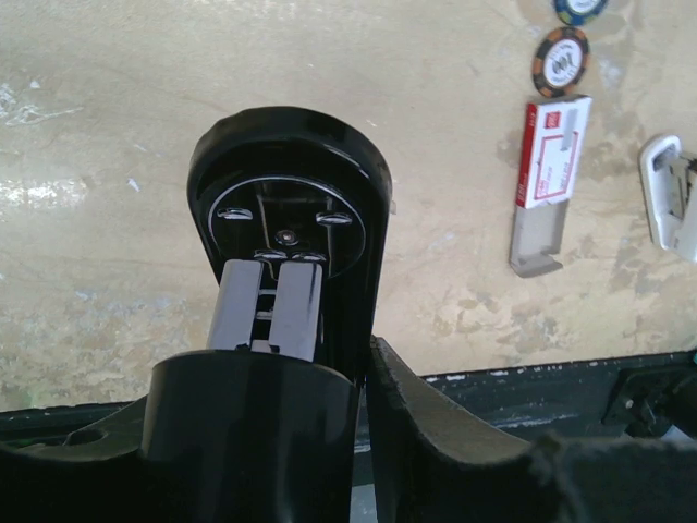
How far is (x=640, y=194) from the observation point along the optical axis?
1.218 feet

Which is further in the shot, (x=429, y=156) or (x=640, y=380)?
(x=640, y=380)

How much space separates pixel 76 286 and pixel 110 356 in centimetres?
5.1

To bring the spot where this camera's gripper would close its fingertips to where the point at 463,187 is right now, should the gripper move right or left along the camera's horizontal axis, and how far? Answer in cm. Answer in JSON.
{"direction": "right", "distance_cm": 8.7}

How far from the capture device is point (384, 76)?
0.837 feet

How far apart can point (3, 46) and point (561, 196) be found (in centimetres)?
32.5

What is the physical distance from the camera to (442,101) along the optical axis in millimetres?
274

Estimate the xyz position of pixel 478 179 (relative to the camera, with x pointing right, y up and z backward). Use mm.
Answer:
(85, 54, -308)

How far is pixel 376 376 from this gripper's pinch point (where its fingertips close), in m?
0.045

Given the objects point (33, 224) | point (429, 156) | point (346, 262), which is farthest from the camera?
point (429, 156)

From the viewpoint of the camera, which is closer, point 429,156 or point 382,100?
point 382,100

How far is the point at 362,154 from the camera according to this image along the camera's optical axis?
0.254ft

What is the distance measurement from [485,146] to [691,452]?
285mm

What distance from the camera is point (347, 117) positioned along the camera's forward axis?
25.8 cm

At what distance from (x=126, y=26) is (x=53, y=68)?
3.7cm

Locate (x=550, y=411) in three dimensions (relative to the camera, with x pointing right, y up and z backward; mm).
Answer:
(197, -146, -459)

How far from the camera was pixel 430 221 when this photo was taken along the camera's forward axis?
310 millimetres

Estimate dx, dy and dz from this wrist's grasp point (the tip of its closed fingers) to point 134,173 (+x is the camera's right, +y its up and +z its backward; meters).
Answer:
(-0.095, 0.070, -0.084)

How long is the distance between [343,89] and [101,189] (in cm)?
13.4

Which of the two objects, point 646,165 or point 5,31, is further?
point 646,165

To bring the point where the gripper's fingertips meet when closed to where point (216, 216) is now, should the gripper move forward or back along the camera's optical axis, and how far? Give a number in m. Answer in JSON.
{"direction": "back", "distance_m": 0.065}

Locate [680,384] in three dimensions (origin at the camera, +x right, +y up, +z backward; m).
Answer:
(0.348, -0.129, -0.495)

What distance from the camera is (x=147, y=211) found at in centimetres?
24.2

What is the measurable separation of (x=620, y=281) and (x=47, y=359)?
0.438m

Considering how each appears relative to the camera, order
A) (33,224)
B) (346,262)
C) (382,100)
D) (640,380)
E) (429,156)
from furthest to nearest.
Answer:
1. (640,380)
2. (429,156)
3. (382,100)
4. (33,224)
5. (346,262)

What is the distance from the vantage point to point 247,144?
0.073 metres

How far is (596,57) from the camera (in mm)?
297
